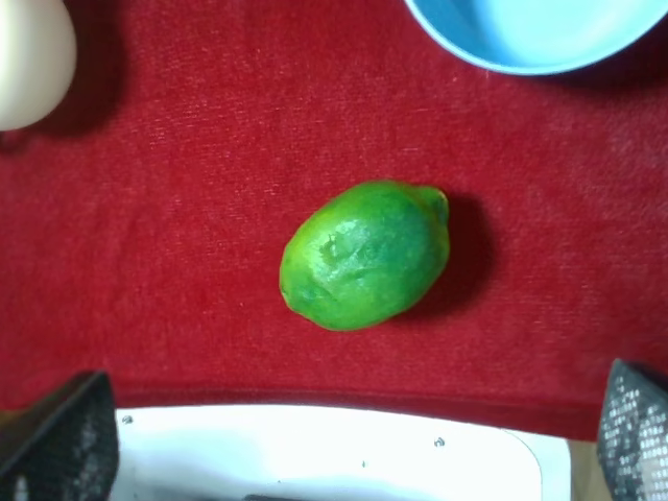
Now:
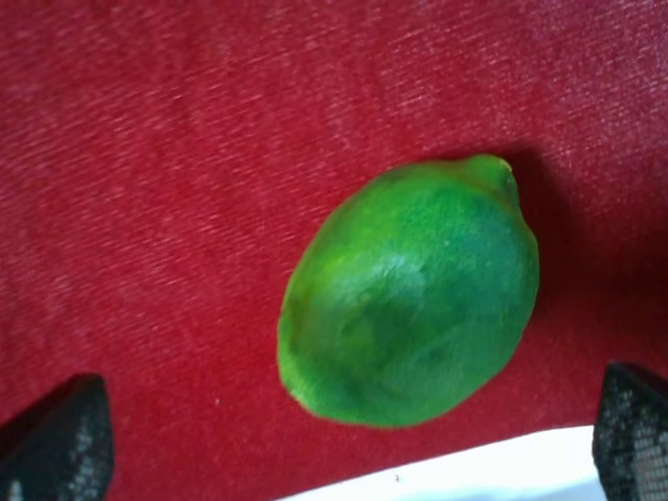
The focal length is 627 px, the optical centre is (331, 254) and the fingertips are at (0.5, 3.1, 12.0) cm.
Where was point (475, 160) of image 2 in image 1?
[424, 187]
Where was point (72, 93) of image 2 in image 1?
[220, 89]
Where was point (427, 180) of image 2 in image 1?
[386, 186]
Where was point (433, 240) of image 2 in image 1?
[376, 215]
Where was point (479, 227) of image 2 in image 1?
[404, 217]
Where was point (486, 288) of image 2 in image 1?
[398, 251]
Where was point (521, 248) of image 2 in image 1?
[426, 238]
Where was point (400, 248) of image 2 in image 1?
[357, 215]
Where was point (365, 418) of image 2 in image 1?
[315, 312]
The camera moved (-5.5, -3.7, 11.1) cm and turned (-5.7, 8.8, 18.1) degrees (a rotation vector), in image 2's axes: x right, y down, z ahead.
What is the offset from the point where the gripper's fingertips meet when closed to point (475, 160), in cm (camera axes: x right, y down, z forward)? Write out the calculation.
Match in image 1: (424, 187)
Lens distortion: small
With the camera's turn undone = (424, 187) rotated by (5.7, -8.8, -18.1) degrees = (294, 114)
Disparity in x = 294 - 475 = -181 px
Pixels from centre = 294 - 331 = -37 px
Depth = (focal length * move right - pixels from centre * move ahead) / disparity = (627 * (-5.5) - (-37) * 11.1) / (-181) = (-3448.5 - (-410.7)) / (-181) = -3037.8 / (-181) = 16.8 cm
Right of the camera = (x - centre x) * depth / focal length = (475 - 331) * 16.8 / 627 = 3.9 cm
Down from the camera = (y - centre y) * depth / focal length = (160 - 254) * 16.8 / 627 = -2.5 cm
From the fingertips = (right, down, depth) - fingertips = (3.9, -2.5, 16.8) - (0.5, 3.1, 12.0) = (3.4, -5.6, 4.8) cm
Would closing now pinch that exact spot? no
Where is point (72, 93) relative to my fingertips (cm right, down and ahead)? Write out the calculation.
Match in image 1: (220, 89)
Lens distortion: small
With the camera's turn undone = (220, 89) rotated by (5.7, -8.8, -18.1) degrees = (53, 74)
Disparity in x = 53 - 72 = -19 px
Pixels from centre = 53 - 331 = -278 px
Depth = (focal length * move right - pixels from centre * move ahead) / disparity = (627 * (-5.5) - (-278) * 11.1) / (-19) = (-3448.5 - (-3085.8)) / (-19) = -362.7 / (-19) = 19.1 cm
Right of the camera = (x - centre x) * depth / focal length = (72 - 331) * 19.1 / 627 = -7.9 cm
Down from the camera = (y - centre y) * depth / focal length = (93 - 254) * 19.1 / 627 = -4.9 cm
From the fingertips = (right, down, depth) - fingertips = (-7.9, -4.9, 19.1) - (0.5, 3.1, 12.0) = (-8.4, -8.0, 7.1) cm
Would closing now pinch that exact spot? no
